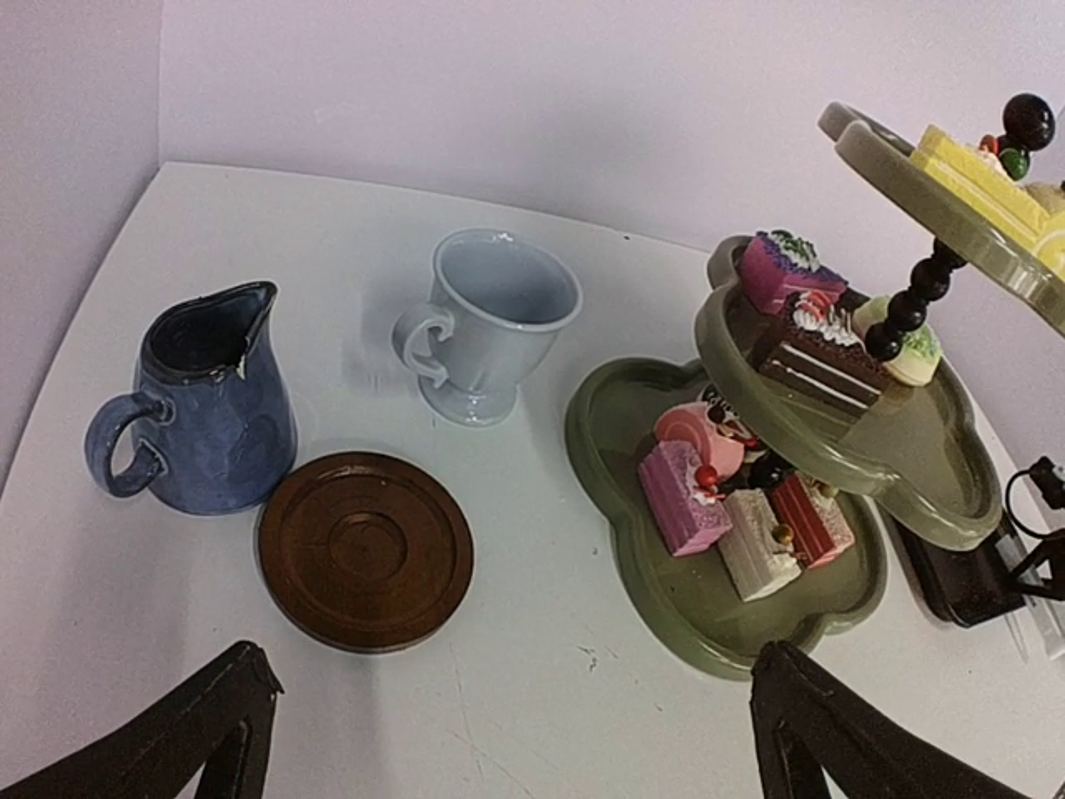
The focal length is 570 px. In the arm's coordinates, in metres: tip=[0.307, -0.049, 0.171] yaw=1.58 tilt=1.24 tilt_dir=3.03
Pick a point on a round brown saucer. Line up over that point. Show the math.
Round brown saucer: pixel (363, 540)
Going straight down, the gripper lands at: (390, 766)
Gap right in the picture ≈ -0.026 m
Gap up in the picture ≈ 0.109 m
Picture right, in the arm's axes = (cos(yaw), sin(yaw)) = (cos(1.58), sin(1.58)) = (-0.009, 1.000)
Picture up, in the arm's axes = (-sin(yaw), cos(yaw)) = (-1.000, -0.009)
Move = gap right × picture right + gap up × picture up = -0.026 × (-0.009, 1.000) + 0.109 × (-1.000, -0.009) = (-0.109, -0.027) m
New position = tip + move = (0.307, -0.049) + (-0.109, -0.027) = (0.198, -0.076) m
Length of the move = √((-0.109)² + (-0.027)²) = 0.112 m
Lined up already (within 0.02 m)? 0.112 ≥ 0.02, so no
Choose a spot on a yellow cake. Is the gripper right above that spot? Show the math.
Yellow cake: pixel (962, 170)
Going straight down, the gripper lands at: (390, 766)
Gap right in the picture ≈ 0.162 m
Gap up in the picture ≈ 0.158 m
Picture right, in the arm's axes = (cos(yaw), sin(yaw)) = (cos(1.58), sin(1.58)) = (-0.009, 1.000)
Picture up, in the arm's axes = (-sin(yaw), cos(yaw)) = (-1.000, -0.009)
Move = gap right × picture right + gap up × picture up = 0.162 × (-0.009, 1.000) + 0.158 × (-1.000, -0.009) = (-0.159, 0.161) m
New position = tip + move = (0.307, -0.049) + (-0.159, 0.161) = (0.148, 0.112) m
Length of the move = √((-0.159)² + 0.161²) = 0.226 m
Lined up (within 0.02 m)? 0.226 ≥ 0.02, so no
